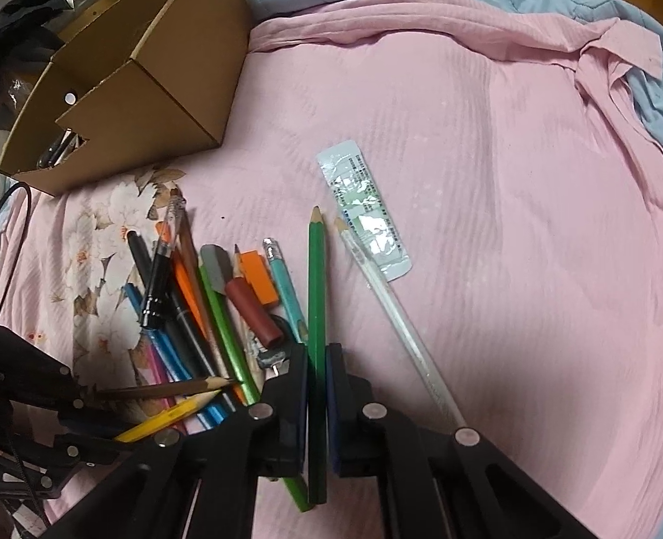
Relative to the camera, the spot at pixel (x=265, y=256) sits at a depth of 16 cm.
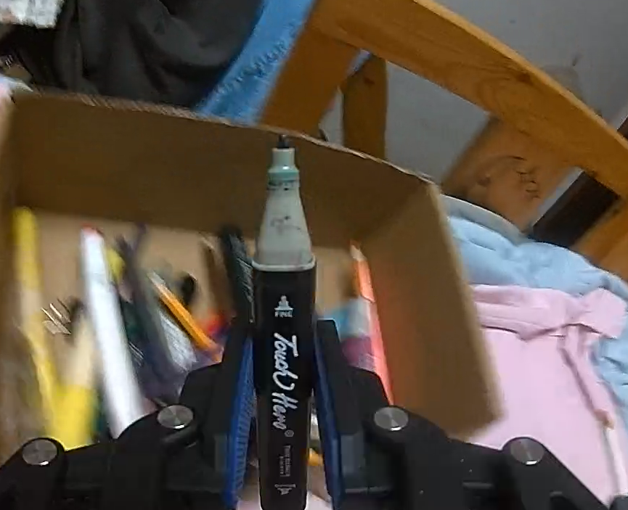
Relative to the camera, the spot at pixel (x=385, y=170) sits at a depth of 30 cm.
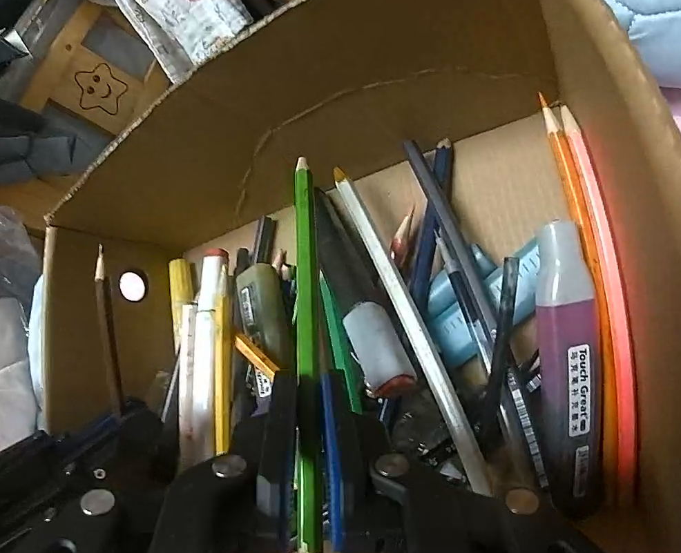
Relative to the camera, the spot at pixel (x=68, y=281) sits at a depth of 22 cm.
